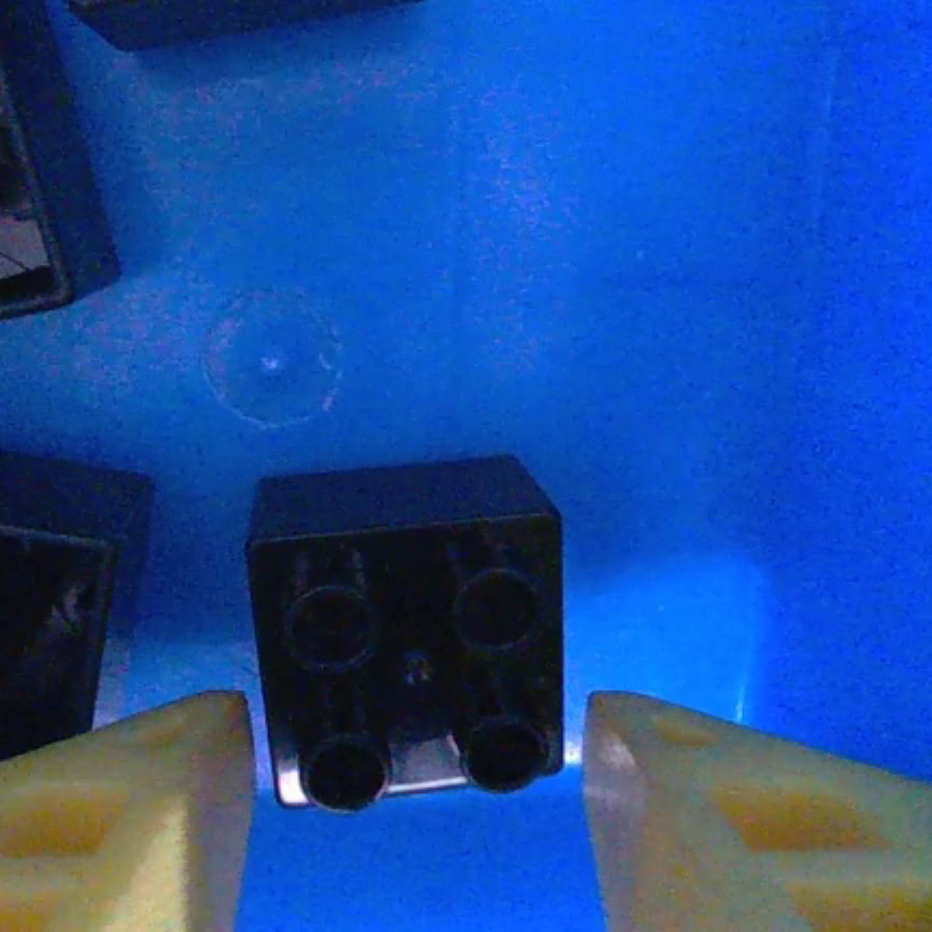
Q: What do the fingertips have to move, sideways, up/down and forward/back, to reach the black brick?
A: 0.1 centimetres left, 1.7 centimetres up, 0.3 centimetres forward
